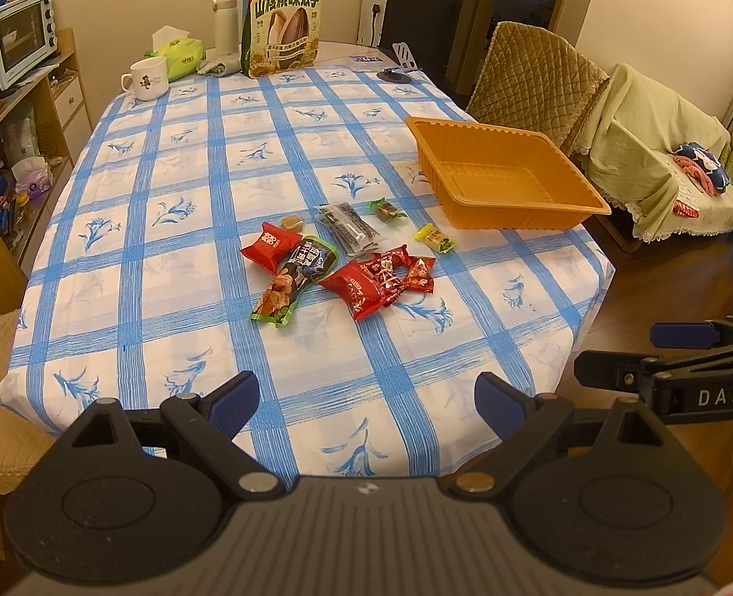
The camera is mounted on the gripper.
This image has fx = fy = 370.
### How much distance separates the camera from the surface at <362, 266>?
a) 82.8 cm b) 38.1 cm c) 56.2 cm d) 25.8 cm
b) 38.1 cm

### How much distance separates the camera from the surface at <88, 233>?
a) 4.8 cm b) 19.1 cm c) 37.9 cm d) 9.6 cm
c) 37.9 cm

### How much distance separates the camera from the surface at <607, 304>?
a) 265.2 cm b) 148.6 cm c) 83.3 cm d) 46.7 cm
b) 148.6 cm

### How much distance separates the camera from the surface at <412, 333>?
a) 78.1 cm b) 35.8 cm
b) 35.8 cm

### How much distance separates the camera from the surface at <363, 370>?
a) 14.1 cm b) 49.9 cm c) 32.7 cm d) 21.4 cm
c) 32.7 cm

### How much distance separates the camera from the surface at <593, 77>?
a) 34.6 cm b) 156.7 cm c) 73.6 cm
c) 73.6 cm

